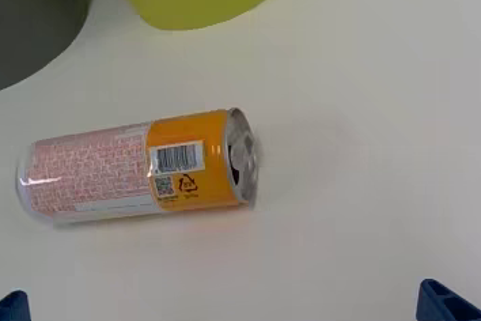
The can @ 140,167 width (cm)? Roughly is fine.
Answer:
Best guess: 5 centimetres.
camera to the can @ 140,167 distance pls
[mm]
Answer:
283 millimetres from the camera.
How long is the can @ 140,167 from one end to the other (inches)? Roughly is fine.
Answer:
Probably 5 inches.
